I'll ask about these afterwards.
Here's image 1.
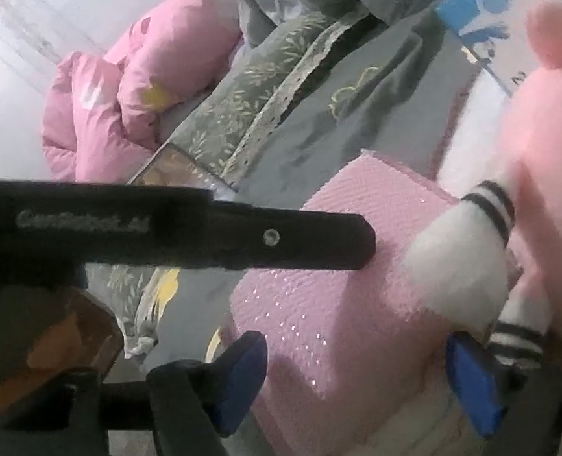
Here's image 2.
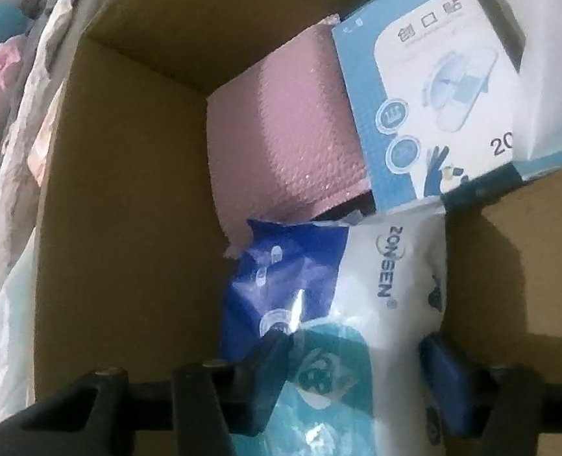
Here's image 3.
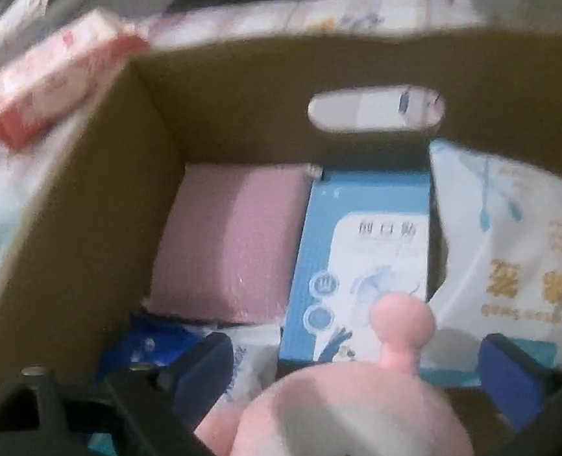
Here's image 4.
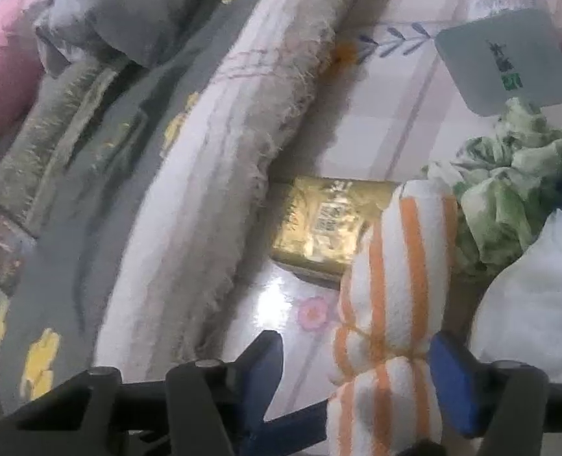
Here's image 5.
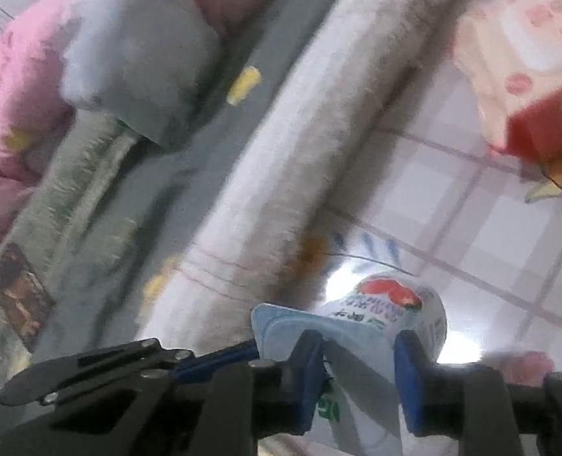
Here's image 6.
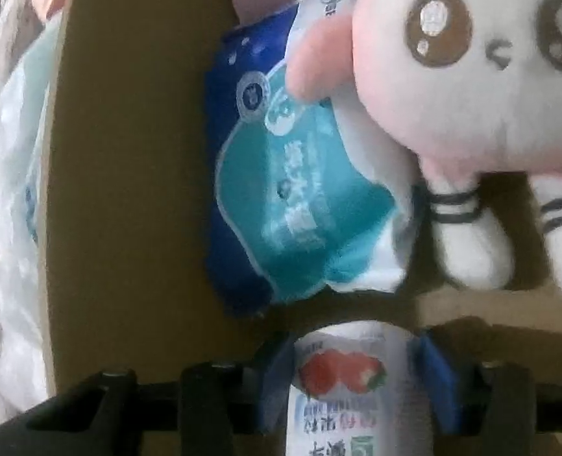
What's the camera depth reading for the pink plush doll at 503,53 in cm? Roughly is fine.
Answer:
10 cm
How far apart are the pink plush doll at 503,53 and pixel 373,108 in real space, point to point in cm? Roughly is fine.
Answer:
5 cm
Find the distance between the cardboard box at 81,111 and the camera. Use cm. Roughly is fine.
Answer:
18 cm
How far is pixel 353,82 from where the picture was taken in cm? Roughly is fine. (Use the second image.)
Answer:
21 cm
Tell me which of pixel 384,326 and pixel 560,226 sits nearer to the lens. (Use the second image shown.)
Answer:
Pixel 384,326
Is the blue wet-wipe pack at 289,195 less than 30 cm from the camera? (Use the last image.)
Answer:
Yes
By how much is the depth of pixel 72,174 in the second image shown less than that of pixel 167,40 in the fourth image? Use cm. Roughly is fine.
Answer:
37 cm
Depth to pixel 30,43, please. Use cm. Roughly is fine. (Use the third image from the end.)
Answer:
84 cm
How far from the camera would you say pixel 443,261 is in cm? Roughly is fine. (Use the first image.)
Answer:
13 cm
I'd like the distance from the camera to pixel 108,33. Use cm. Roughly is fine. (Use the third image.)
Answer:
47 cm
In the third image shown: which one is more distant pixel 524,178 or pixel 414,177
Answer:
Pixel 414,177
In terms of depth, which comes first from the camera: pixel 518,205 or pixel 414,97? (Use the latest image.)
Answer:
Pixel 414,97
